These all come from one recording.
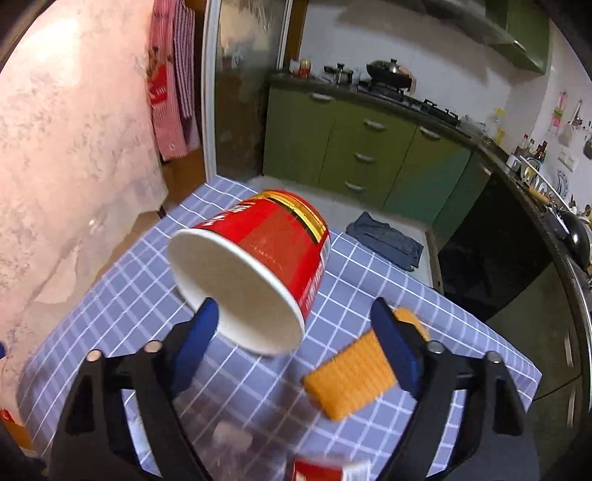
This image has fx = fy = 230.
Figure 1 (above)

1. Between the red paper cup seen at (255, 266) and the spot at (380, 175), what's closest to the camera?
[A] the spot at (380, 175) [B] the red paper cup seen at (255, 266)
B
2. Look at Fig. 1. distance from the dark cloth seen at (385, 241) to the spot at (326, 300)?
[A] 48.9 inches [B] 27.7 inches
A
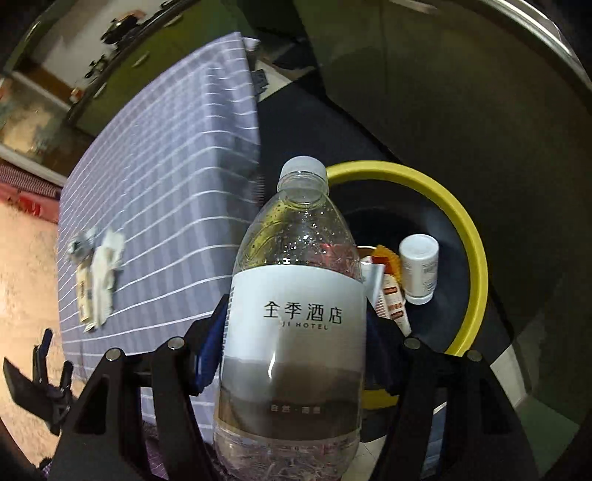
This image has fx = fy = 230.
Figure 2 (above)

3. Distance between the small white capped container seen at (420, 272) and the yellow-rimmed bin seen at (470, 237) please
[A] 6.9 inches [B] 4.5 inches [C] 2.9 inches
C
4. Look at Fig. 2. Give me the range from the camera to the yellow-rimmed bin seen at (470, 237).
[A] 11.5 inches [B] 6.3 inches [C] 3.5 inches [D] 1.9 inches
B
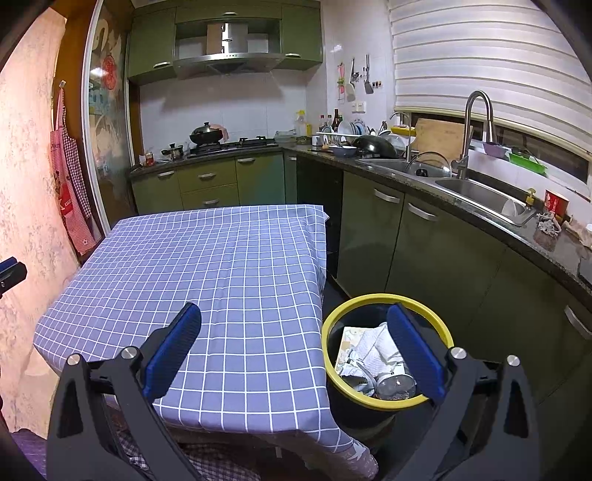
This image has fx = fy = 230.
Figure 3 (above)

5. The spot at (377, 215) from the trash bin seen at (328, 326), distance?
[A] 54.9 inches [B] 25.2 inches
B
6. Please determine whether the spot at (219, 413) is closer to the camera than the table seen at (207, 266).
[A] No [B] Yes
B
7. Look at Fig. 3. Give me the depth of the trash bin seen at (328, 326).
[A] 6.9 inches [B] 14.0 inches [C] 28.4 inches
B
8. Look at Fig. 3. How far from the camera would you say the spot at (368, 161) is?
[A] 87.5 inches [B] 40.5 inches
B
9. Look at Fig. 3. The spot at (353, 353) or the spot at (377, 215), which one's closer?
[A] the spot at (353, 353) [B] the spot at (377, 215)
A
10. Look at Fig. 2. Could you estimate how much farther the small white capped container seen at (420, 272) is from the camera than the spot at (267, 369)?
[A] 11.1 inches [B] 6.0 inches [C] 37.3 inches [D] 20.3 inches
B
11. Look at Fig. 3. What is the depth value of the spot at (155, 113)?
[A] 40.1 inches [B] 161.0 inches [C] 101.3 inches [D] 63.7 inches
D
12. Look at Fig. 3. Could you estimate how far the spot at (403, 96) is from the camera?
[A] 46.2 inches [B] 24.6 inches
A
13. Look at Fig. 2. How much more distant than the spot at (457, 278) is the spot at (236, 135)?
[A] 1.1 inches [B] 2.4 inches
B
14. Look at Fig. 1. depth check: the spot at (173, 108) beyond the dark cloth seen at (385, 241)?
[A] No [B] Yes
A
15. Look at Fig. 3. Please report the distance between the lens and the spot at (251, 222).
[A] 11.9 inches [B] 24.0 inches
B
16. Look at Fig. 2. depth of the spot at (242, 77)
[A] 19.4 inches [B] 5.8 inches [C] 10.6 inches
C
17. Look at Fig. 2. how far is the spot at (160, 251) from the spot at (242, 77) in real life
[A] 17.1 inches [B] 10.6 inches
B
